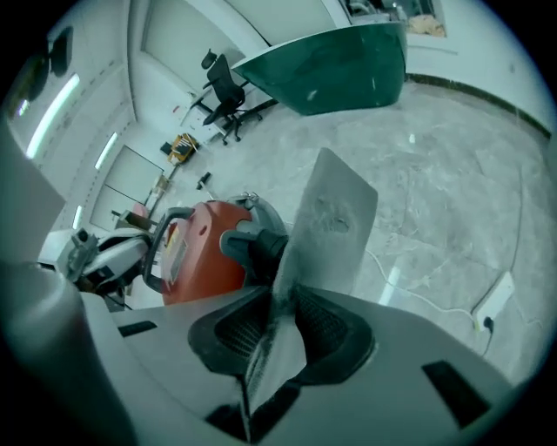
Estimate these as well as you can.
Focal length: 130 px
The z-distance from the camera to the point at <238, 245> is thirteen centimetres.
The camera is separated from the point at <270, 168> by eighty-six centimetres.
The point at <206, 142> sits two hundred fifty-four centimetres from the camera.
